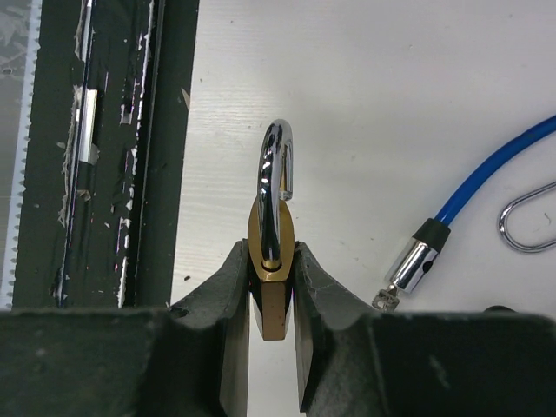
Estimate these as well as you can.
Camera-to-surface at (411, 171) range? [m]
0.281 m

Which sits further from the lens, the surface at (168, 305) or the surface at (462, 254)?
the surface at (168, 305)

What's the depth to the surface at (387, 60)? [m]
0.286 m

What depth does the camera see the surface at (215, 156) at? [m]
0.305 m

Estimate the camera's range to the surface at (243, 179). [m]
0.301 m

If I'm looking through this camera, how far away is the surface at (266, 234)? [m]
0.107 m

